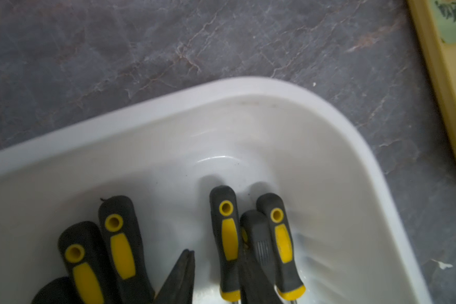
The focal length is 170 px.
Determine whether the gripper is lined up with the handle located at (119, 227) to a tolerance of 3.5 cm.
No.
